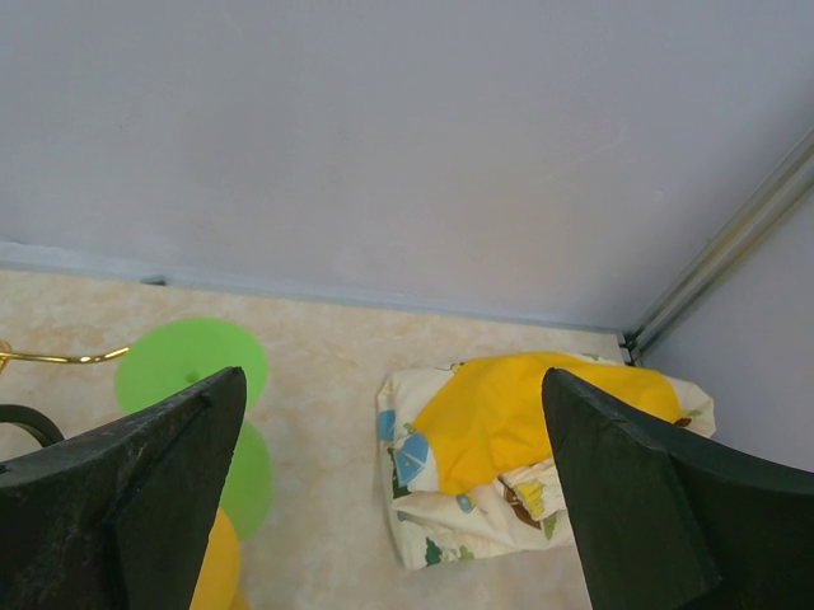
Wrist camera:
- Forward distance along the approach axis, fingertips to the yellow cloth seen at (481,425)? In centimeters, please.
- approx. 14.0 cm
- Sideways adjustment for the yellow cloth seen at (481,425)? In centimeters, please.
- right: 7.5 cm
